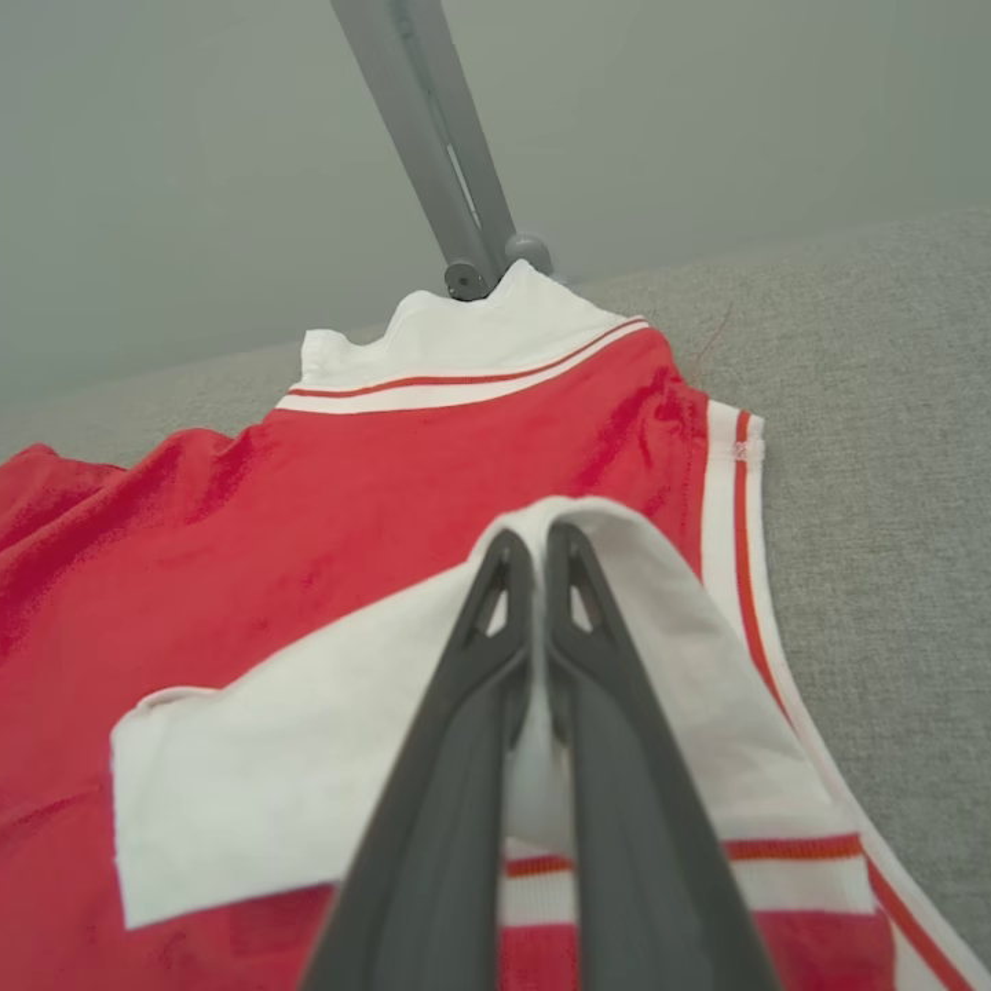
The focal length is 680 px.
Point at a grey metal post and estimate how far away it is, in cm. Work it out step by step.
Pixel: (442, 152)
Opposite edges: (398, 154), (479, 121)
Size in pixels = sqrt((479 - 398)**2 + (154 - 121)**2) = 87 px
Real size ~ 6.7 cm
Distance = focal length * real size / size in pixels = 680 * 6.7 / 87 = 52.4 cm
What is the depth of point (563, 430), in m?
0.229
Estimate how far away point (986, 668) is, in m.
0.153
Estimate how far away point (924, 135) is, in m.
0.474
